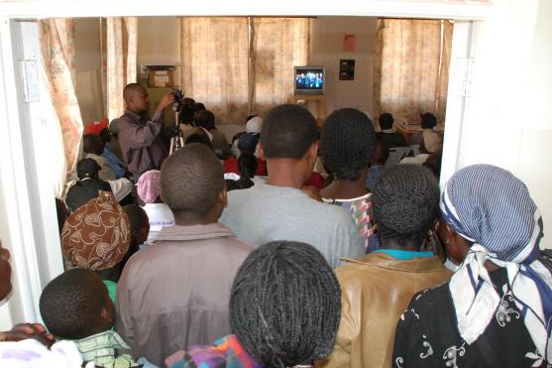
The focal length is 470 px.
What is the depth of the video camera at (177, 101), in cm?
401.0
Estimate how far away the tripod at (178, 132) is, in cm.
413.9
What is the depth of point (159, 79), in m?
6.773
